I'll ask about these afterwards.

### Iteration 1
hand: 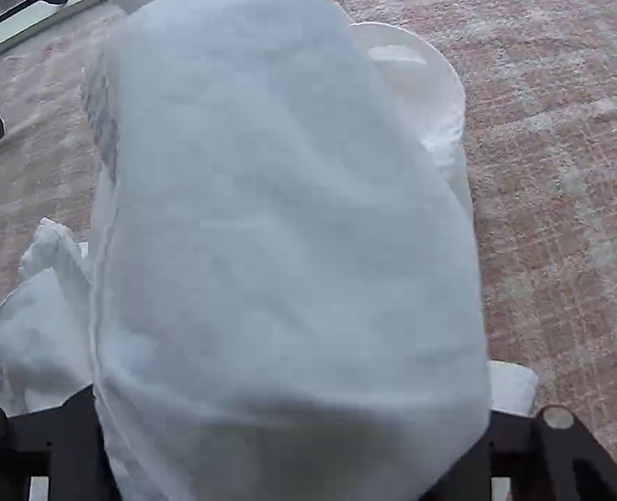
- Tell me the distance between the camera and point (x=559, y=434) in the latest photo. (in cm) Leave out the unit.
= 7.2
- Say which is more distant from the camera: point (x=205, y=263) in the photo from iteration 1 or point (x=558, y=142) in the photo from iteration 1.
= point (x=558, y=142) in the photo from iteration 1

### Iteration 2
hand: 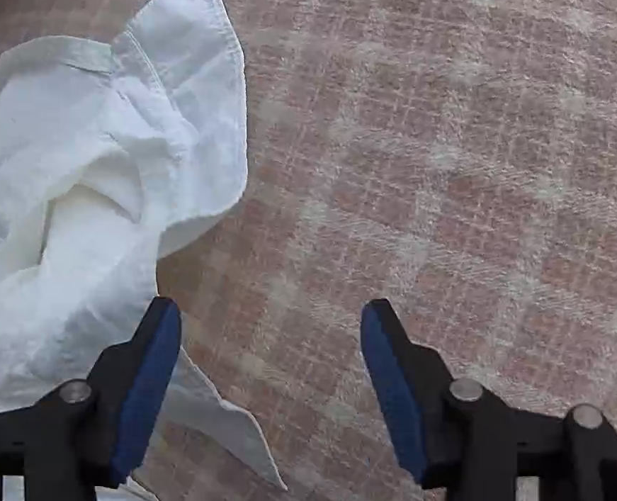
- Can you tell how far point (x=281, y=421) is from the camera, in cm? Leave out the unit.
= 20.8
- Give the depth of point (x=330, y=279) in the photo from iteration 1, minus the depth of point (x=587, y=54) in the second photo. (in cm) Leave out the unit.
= -8.9

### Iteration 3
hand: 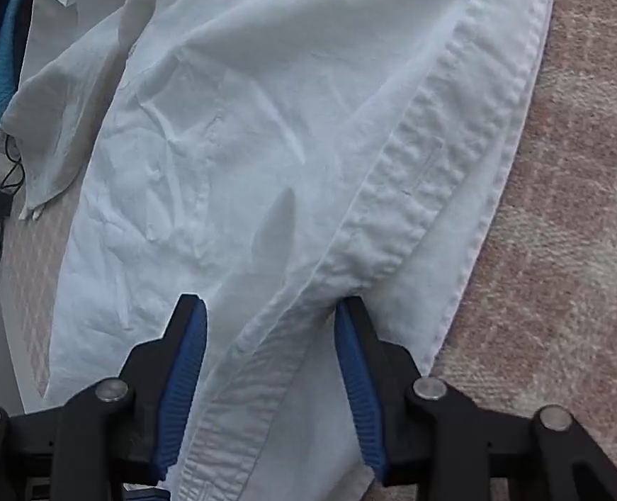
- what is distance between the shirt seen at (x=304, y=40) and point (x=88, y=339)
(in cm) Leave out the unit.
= 17.0
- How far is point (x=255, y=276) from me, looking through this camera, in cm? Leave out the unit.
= 13.5
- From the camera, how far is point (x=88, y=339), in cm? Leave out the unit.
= 19.5
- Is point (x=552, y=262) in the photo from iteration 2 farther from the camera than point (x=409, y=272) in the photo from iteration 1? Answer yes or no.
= yes

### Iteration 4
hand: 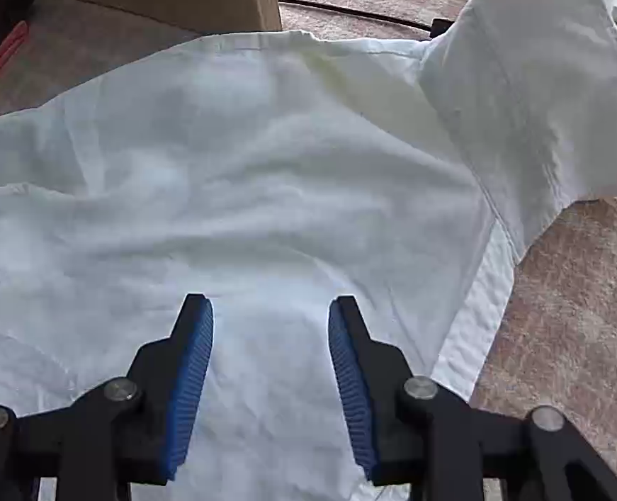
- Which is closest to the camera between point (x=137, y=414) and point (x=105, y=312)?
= point (x=137, y=414)
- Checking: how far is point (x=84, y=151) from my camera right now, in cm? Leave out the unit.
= 20.5

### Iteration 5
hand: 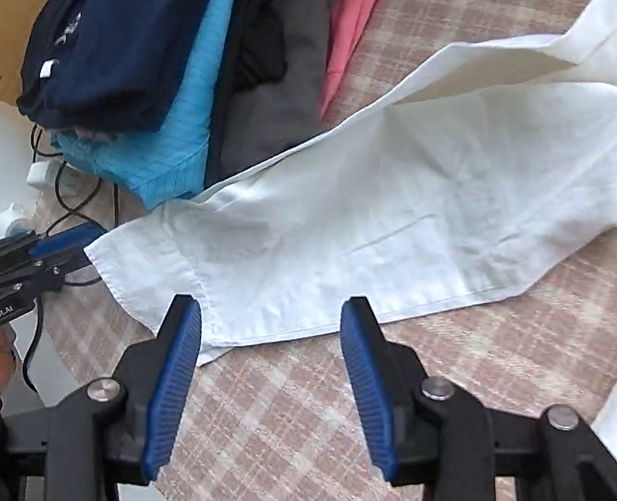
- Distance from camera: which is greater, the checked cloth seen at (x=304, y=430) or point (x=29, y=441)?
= checked cloth seen at (x=304, y=430)
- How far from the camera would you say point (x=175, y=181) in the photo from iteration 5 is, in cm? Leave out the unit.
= 23.6
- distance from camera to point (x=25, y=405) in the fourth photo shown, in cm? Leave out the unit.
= 17.1
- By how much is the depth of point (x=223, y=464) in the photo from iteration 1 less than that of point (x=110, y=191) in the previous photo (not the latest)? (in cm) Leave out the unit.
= 14.3
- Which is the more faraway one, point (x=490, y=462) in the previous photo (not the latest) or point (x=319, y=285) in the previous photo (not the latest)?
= point (x=319, y=285) in the previous photo (not the latest)
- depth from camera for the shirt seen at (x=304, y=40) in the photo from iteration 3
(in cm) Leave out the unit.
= 12.7
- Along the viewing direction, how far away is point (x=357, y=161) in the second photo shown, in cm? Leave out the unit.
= 19.6
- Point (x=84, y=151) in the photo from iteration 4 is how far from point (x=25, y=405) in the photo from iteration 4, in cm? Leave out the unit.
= 13.7
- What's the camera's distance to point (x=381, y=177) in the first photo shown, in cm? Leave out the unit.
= 7.4
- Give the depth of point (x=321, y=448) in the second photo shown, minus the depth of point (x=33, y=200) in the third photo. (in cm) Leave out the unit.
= -19.7
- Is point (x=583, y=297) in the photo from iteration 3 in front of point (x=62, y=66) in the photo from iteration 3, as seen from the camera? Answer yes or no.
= yes
